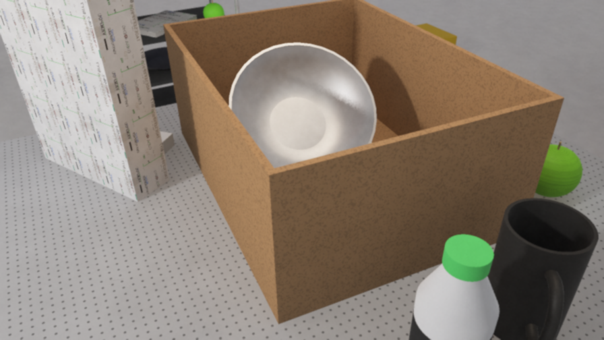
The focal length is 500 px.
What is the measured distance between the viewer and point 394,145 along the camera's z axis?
409 mm

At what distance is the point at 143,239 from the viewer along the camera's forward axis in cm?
56.7

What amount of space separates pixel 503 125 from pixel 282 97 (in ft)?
0.984

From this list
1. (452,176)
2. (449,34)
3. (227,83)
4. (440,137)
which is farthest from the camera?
(449,34)

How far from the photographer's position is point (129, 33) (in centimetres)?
53.9

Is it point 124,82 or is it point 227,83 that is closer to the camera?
point 124,82

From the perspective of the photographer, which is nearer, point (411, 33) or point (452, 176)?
point (452, 176)

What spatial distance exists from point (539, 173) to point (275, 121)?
12.54 inches

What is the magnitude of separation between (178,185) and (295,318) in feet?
0.880

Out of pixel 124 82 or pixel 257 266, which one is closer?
pixel 257 266

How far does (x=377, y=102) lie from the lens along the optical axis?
0.777m

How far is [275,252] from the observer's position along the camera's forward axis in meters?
0.415

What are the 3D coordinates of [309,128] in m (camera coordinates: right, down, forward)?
(0.010, -0.055, 0.653)

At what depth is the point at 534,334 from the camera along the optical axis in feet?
1.360

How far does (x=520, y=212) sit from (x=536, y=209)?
1.5 centimetres

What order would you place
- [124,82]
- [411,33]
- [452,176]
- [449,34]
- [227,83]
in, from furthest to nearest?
[449,34]
[227,83]
[411,33]
[124,82]
[452,176]

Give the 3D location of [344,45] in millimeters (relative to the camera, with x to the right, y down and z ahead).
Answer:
(69, -201, 802)

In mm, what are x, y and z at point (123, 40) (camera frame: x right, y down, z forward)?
(-193, -140, 535)

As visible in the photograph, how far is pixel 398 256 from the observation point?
19.23 inches

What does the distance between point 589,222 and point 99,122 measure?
515mm

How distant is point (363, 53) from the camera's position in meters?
0.781

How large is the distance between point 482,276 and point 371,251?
0.163 metres

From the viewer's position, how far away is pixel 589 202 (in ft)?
2.001
